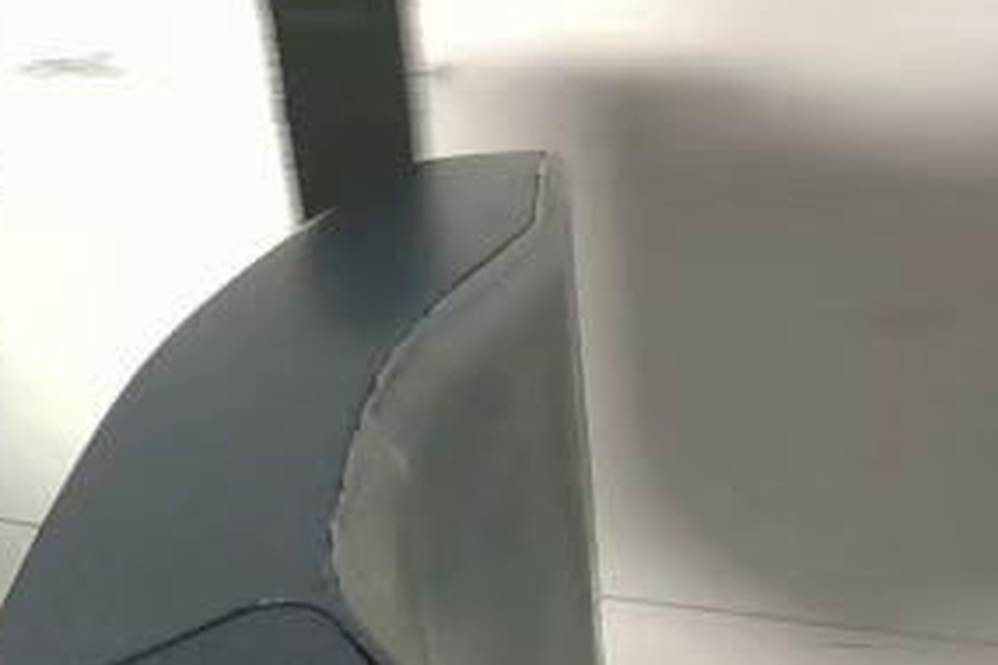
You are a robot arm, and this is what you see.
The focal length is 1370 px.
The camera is 15.6 centimetres above the tabletop.
